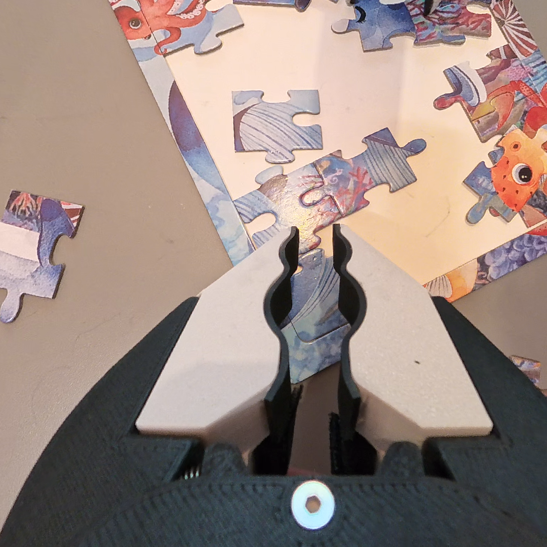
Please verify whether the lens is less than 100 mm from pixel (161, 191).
No.
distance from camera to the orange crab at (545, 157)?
179 mm.
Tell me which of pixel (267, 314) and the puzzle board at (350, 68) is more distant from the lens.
The puzzle board at (350, 68).
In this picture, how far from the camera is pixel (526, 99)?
183 mm.
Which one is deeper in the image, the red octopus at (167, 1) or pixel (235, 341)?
The red octopus at (167, 1).
